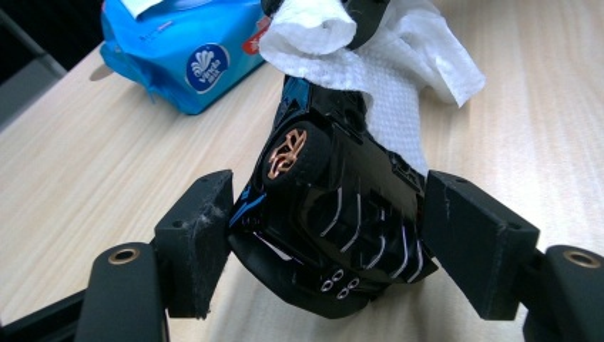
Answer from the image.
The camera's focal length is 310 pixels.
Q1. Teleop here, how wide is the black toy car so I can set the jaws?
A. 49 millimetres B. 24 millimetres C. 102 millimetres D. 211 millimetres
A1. A

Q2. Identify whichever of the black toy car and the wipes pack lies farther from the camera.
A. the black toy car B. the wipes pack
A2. B

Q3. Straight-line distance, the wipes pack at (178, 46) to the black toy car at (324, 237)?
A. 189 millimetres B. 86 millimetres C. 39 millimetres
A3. A

